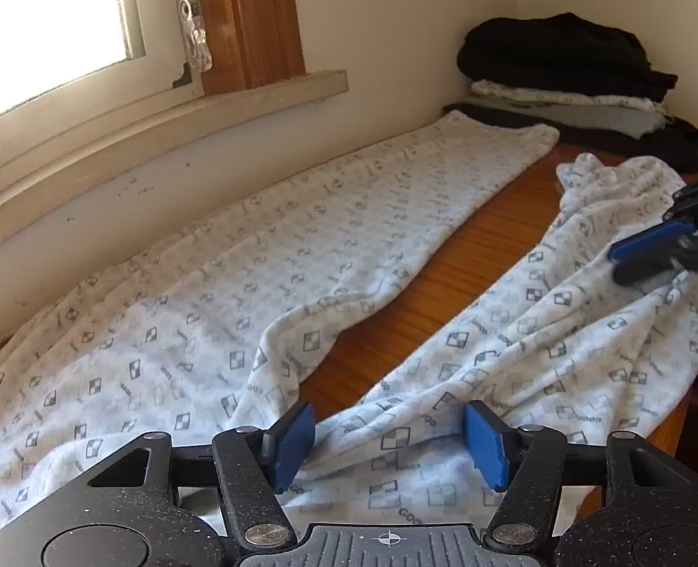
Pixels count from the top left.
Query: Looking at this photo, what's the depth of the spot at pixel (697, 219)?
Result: 0.189 meters
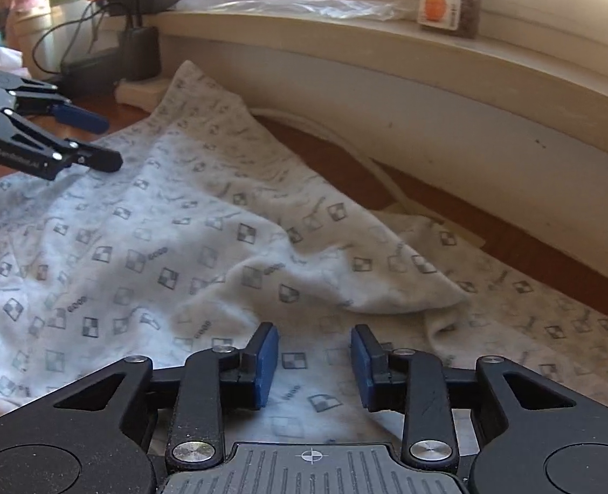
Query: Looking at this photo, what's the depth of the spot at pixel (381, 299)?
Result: 0.144 meters
